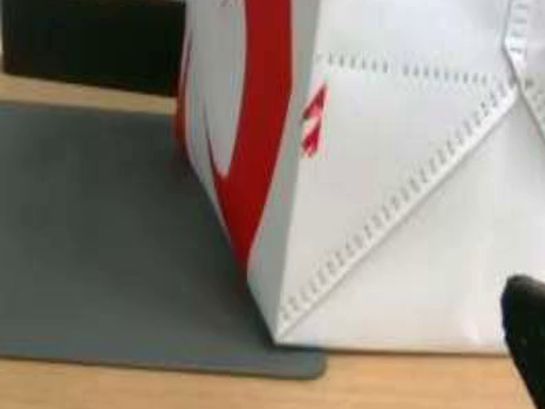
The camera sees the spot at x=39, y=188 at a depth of 41.6 centimeters.
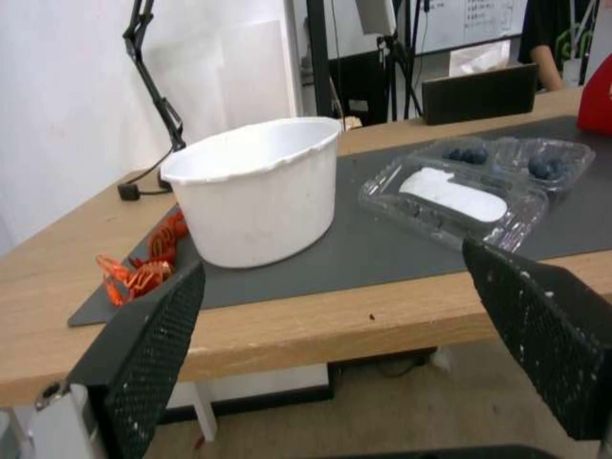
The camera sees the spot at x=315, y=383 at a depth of 119.2 centimeters.
